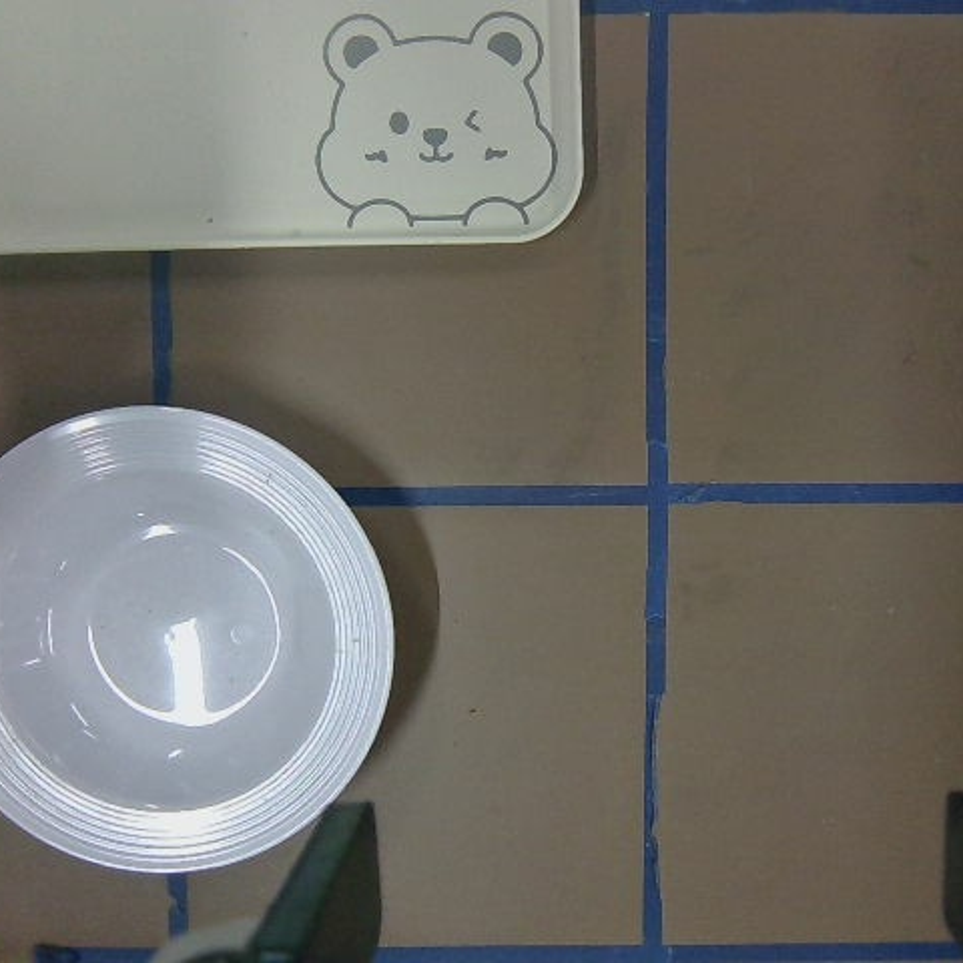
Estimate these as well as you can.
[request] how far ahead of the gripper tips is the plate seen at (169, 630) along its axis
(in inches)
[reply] The axial distance from the jaws to the plate seen at (169, 630) is 12.0 inches.
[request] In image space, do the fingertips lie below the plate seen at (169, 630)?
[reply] Yes.
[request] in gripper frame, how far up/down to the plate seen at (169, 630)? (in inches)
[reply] The TCP, moving up or down in the tool frame to center on the plate seen at (169, 630), needs to go 2.0 inches down.
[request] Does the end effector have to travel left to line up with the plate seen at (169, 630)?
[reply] yes
